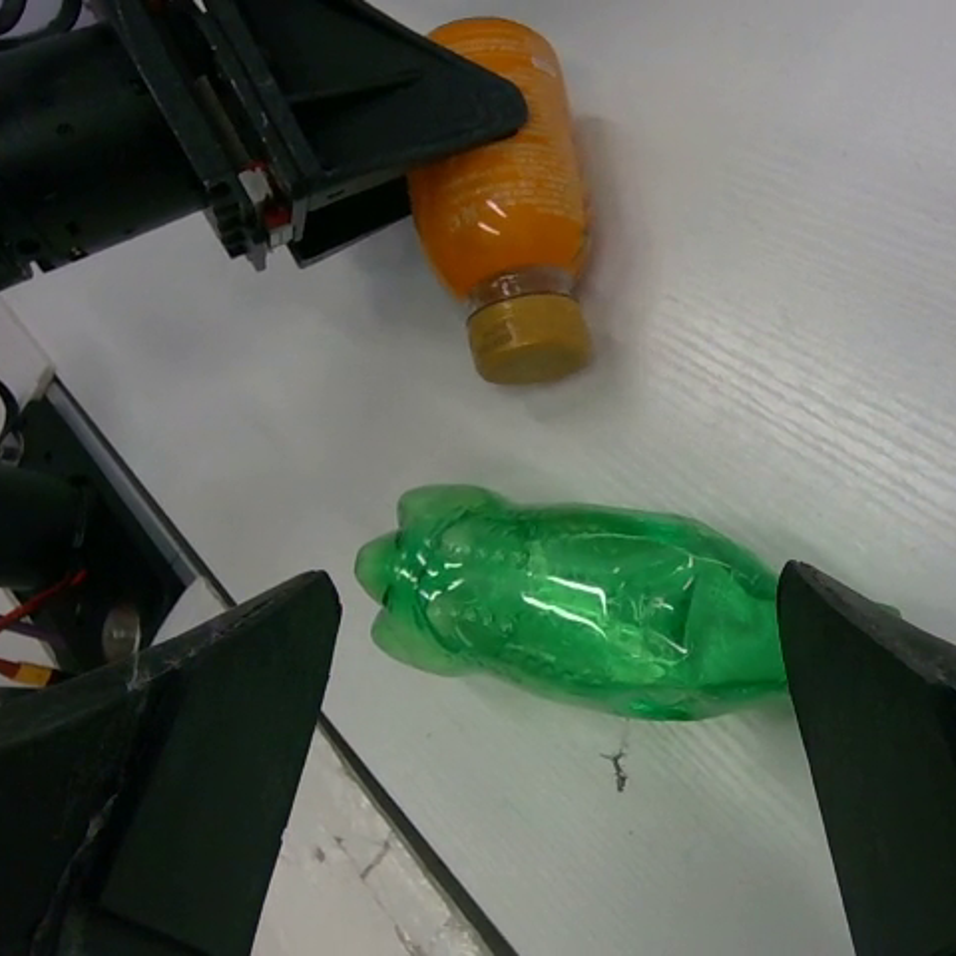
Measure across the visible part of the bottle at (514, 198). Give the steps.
Actual span ≈ 5.8 cm
Edge pixels: (415, 216), (584, 187)
Span in the image = √((584 - 415)² + (216 - 187)²) = 171 px
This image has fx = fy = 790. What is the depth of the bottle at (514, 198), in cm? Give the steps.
Depth = focal length × actual span / span in the image = 790 × 5.8 / 171 = 26.8 cm
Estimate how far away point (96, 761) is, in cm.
7.6
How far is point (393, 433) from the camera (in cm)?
33.6
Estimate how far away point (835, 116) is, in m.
0.27
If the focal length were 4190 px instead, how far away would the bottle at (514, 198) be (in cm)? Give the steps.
Depth = focal length × actual span / span in the image = 4190 × 5.8 / 171 = 142.1 cm
